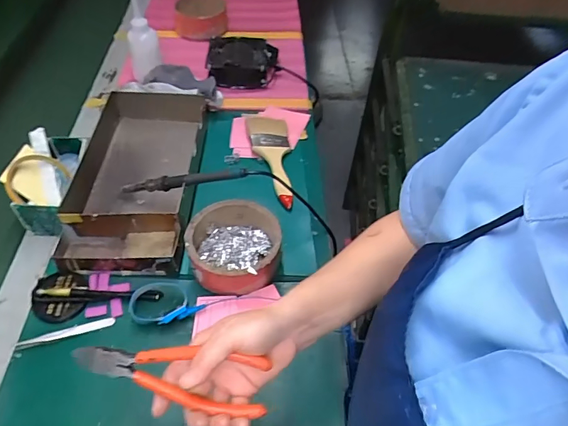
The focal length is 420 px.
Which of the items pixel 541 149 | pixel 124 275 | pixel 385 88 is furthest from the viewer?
pixel 385 88

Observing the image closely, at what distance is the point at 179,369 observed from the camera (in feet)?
1.063

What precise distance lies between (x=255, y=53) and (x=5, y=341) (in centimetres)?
67.0

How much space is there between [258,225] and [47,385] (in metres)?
0.320

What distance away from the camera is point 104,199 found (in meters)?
0.623

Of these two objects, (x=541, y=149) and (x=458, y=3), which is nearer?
(x=541, y=149)

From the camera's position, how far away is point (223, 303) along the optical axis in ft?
1.703

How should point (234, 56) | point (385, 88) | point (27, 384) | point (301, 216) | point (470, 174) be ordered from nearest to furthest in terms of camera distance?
point (470, 174) < point (27, 384) < point (301, 216) < point (234, 56) < point (385, 88)

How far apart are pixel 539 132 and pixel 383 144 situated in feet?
3.292

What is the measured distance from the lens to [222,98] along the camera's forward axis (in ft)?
2.546

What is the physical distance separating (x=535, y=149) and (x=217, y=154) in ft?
1.708

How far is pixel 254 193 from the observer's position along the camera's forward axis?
2.093 feet

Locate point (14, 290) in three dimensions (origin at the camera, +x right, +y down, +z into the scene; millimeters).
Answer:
(-345, 99, 520)

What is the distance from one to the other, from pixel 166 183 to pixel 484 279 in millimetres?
452

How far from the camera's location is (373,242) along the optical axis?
15.74 inches

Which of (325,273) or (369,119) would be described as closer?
(325,273)

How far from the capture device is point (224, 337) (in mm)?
306

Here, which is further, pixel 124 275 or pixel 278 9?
pixel 278 9

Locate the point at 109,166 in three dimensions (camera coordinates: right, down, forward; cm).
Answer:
(-28.1, -7.5, 66.1)

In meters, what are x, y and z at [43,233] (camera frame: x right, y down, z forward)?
(-0.340, 0.029, 0.576)

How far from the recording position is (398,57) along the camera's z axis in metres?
1.071

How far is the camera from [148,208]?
628mm

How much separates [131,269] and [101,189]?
0.160 meters
